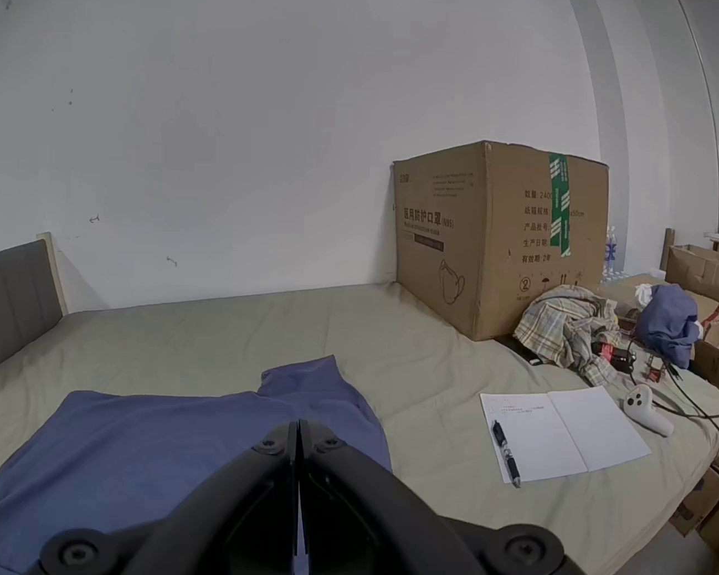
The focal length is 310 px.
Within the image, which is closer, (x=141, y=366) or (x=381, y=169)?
(x=141, y=366)

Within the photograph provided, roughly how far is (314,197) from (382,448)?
97.7 centimetres

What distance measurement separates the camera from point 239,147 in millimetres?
1057

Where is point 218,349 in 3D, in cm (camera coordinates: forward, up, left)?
(74.7, -16.4, 36.0)

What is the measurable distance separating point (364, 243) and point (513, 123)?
93.8cm

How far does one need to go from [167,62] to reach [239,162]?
542 millimetres

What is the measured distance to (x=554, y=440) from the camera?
1.402ft

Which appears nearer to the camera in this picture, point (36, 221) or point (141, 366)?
point (141, 366)

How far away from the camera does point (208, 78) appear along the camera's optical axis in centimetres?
94.1

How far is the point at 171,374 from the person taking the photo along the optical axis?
61.8 cm

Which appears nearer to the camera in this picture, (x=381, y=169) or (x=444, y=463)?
(x=444, y=463)

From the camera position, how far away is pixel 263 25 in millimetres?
921

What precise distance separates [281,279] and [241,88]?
2.565 ft

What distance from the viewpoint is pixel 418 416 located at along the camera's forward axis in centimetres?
51.9

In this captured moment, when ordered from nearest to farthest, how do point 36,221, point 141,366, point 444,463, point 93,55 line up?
point 444,463 < point 141,366 < point 93,55 < point 36,221

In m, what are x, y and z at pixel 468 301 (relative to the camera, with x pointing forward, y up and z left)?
(0.824, -0.037, -0.294)

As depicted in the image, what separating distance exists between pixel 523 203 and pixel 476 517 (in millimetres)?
687

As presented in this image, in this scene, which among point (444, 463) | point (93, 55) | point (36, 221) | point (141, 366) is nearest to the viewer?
point (444, 463)

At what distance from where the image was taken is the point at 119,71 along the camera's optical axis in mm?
815

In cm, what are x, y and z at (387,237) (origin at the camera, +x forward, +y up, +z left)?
(130.7, 20.5, -11.9)

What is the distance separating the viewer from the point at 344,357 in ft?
2.38

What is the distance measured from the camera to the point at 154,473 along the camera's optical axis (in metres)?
0.34

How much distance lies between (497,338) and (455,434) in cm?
40.1
